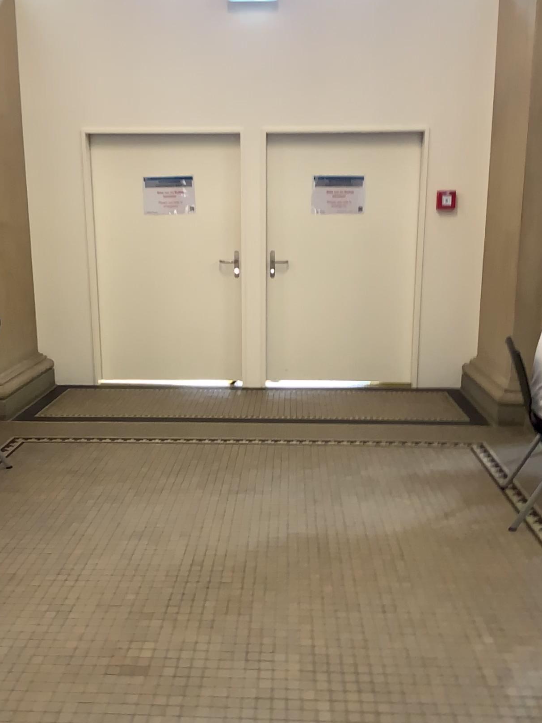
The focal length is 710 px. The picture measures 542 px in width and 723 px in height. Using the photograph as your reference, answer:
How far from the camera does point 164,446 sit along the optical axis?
435 cm

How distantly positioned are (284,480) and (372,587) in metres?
1.16

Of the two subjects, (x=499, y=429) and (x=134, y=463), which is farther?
(x=499, y=429)

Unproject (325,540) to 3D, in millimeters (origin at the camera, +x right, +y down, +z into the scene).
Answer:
(236, 777, 3102)

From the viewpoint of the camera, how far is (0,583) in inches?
108

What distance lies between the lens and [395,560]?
2.92 meters

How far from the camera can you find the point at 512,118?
4695 millimetres

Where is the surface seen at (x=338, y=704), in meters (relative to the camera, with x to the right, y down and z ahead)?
(0.20, 1.00, 2.09)

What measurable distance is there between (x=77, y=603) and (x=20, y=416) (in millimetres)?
2569

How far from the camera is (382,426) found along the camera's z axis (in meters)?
4.69

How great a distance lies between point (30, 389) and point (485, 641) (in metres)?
3.59

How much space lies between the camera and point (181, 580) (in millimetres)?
2764

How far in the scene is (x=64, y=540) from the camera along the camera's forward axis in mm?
3091

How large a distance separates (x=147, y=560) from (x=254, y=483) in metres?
0.96

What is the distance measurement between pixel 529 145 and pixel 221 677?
377cm

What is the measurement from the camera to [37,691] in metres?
2.13

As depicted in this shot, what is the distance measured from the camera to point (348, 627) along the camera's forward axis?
2459 millimetres

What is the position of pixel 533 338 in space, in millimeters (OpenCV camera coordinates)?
(1739, -148, 4734)

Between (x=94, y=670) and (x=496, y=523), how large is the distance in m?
1.90
